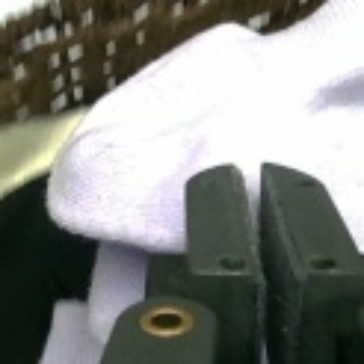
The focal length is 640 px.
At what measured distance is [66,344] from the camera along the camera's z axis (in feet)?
0.562

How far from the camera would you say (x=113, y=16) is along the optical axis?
0.673 ft

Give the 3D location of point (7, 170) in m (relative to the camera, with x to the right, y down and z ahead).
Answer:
(-0.055, -0.004, 0.202)

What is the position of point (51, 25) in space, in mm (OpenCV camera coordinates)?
(-40, -48, 195)

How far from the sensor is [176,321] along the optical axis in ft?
0.241

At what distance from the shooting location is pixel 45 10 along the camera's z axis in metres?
0.191

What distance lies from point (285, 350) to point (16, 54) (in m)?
0.139

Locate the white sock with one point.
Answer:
(264, 110)

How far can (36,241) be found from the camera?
0.626 ft

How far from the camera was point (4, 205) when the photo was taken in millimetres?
196

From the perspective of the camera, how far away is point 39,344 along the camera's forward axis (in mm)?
175

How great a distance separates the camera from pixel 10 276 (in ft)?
0.607

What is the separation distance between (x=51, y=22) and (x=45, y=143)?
39mm
